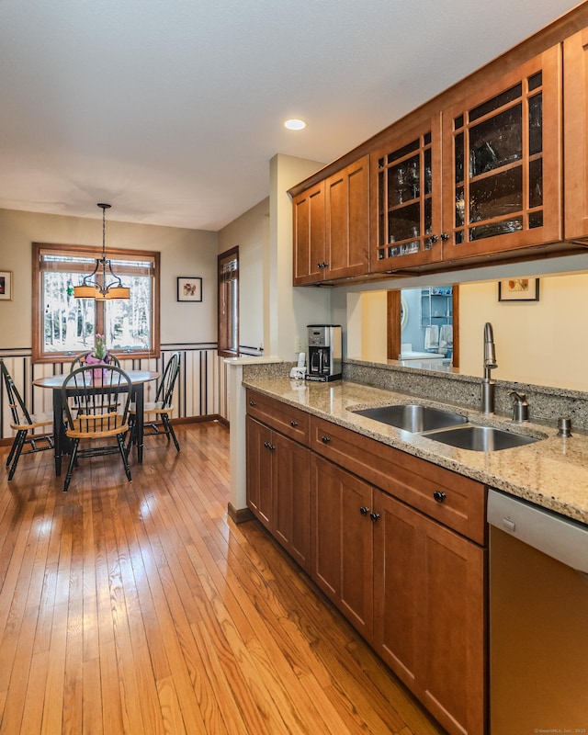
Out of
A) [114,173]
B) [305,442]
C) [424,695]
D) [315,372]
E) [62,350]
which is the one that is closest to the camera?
[424,695]

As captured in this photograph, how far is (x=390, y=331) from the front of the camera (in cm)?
423

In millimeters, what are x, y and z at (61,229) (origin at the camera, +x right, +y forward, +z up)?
(-2674, 5023, 1587)

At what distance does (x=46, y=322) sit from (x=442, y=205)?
4.72 m

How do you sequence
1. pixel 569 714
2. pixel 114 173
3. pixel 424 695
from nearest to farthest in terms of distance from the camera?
pixel 569 714 → pixel 424 695 → pixel 114 173

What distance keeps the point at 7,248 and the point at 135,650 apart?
182 inches

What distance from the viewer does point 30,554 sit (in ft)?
8.23

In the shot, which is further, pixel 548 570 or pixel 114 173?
pixel 114 173

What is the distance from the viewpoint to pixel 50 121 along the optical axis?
8.93 ft

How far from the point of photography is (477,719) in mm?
1203

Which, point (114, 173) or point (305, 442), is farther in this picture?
point (114, 173)

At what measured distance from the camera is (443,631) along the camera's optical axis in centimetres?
130

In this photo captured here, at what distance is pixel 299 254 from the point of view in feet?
10.1

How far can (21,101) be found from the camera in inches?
97.9

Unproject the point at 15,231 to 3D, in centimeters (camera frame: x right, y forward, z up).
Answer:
(-307, 482, 150)

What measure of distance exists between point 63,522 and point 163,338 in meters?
3.06

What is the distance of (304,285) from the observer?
311 cm

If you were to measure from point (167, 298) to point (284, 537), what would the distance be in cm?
403

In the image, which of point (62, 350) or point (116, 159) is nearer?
point (116, 159)

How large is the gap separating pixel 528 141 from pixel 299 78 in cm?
127

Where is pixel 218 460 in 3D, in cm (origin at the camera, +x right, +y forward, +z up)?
(-73, 420, -89)

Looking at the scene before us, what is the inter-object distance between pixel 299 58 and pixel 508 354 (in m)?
2.70

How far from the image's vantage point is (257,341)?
185 inches
